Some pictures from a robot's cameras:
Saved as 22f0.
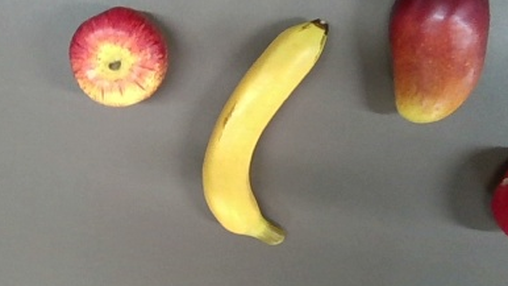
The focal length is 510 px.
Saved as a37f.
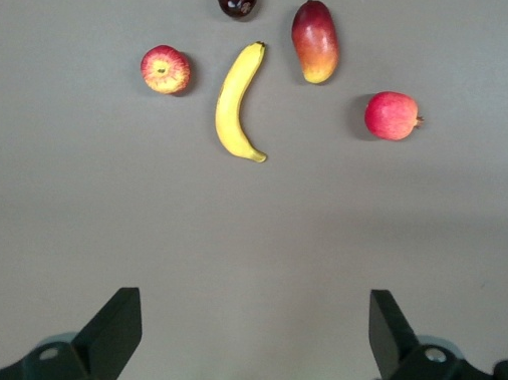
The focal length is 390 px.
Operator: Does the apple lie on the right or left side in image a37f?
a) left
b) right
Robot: a) left
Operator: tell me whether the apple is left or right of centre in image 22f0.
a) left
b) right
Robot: a) left
